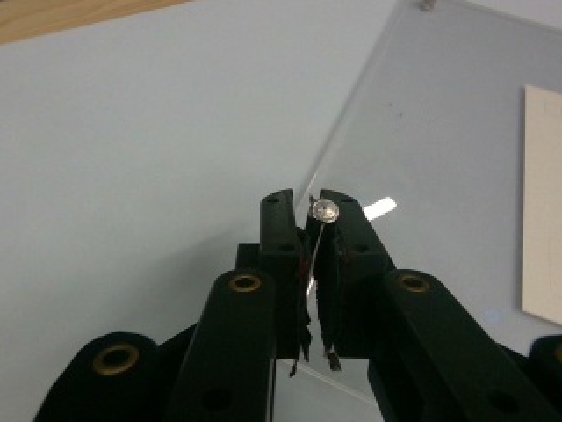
<question>Tell me if the small metal standoff pin at [324, 210] is nearer to the camera than 0.05 meters.
[a] No
[b] Yes</question>
<answer>[a] No</answer>
<question>Quick sanity check: the spot at [297, 248] more than 0.038 meters out from the camera?
[a] No
[b] Yes</question>
<answer>[b] Yes</answer>
<question>Identify whichever of the spot at [424, 278] and the spot at [90, 174] lies farther from the camera.
[a] the spot at [90, 174]
[b] the spot at [424, 278]</question>
<answer>[a] the spot at [90, 174]</answer>
<question>Tell me how far it is between the spot at [90, 174] and the small metal standoff pin at [324, 210].
[a] 0.18 meters
[b] 0.11 meters</question>
<answer>[b] 0.11 meters</answer>
